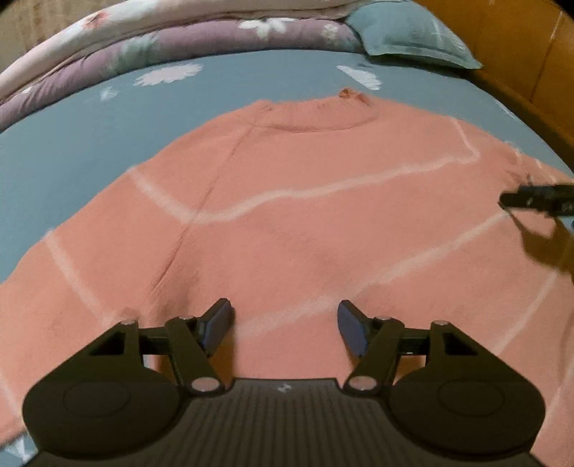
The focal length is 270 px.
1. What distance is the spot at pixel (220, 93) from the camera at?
About 35.6 centimetres.
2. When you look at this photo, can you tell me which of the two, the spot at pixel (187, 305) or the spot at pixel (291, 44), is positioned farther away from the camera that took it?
The spot at pixel (291, 44).
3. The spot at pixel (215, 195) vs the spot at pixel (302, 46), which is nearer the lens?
The spot at pixel (215, 195).
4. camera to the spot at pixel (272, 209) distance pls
About 20.2 centimetres.
